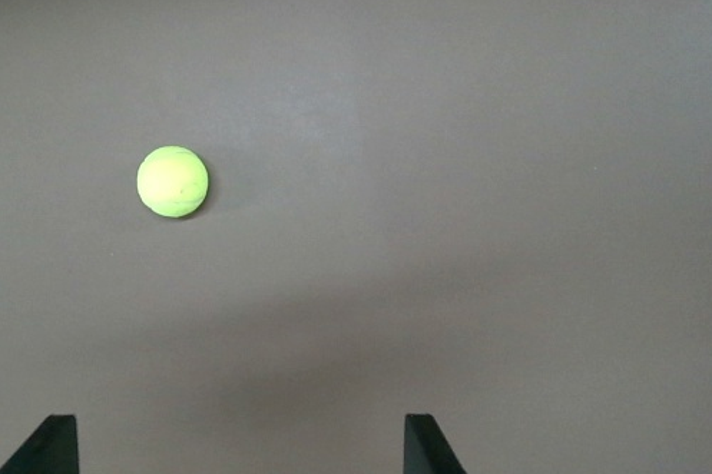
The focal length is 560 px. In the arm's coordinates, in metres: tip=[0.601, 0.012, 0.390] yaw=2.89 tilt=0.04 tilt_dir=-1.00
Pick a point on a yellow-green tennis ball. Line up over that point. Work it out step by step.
Yellow-green tennis ball: pixel (174, 181)
Spot straight below the gripper: (280, 250)
Error right in the picture ≈ -0.103 m
Error up in the picture ≈ 0.075 m
Picture right, in the arm's axes = (cos(yaw), sin(yaw)) = (cos(2.89), sin(2.89)) = (-0.969, 0.249)
Picture up, in the arm's axes = (-sin(yaw), cos(yaw)) = (-0.249, -0.969)
Move = error right * picture right + error up * picture up = -0.103 * (-0.969, 0.249) + 0.075 * (-0.249, -0.969) = (0.081, -0.098) m
Target = tip + move = (0.601, 0.012) + (0.081, -0.098) = (0.682, -0.086) m
Distance to move = sqrt(0.081^2 + (-0.098)^2) = 0.127 m
Lined up already (within 0.02 m)? 0.127 >= 0.02, so no
